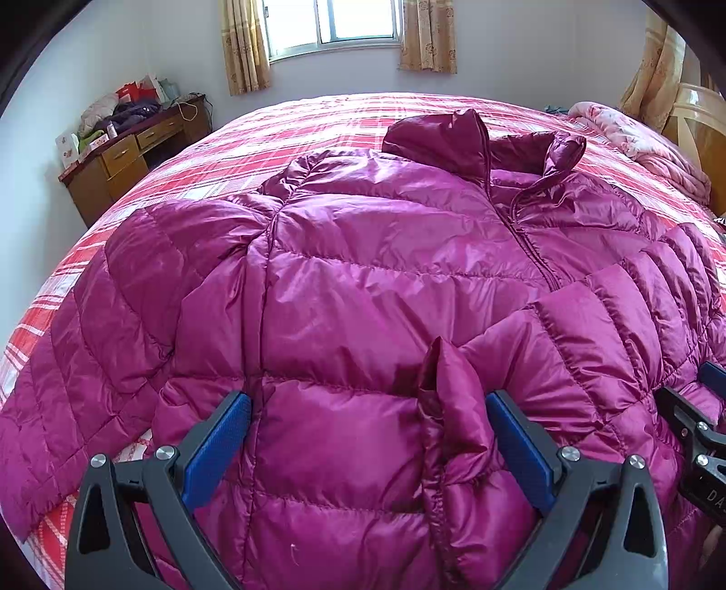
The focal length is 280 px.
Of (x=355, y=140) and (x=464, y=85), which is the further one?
(x=464, y=85)

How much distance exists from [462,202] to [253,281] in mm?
152

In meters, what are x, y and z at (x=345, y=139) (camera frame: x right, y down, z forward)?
(-0.031, -0.269, 0.375)

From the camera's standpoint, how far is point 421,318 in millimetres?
113

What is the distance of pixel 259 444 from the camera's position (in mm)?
90

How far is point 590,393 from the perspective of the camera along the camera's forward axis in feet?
0.276

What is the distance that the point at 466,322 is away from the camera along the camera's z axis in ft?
0.374

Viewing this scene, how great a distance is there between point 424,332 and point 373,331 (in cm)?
2.1

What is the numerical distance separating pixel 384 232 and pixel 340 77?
2029 millimetres

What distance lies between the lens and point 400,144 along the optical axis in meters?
0.241

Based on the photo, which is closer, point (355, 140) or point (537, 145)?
point (537, 145)

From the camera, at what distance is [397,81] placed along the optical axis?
1.403 m

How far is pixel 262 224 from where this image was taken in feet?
0.470

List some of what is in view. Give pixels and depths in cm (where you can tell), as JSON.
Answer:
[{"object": "magenta puffer jacket", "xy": [372, 281], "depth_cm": 12.4}, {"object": "wooden desk", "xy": [132, 159]}]

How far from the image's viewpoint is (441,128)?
21.1cm

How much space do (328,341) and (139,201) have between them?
0.499 m

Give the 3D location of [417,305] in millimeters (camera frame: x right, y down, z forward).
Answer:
(22, -3, 118)

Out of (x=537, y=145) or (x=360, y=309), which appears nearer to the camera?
(x=360, y=309)
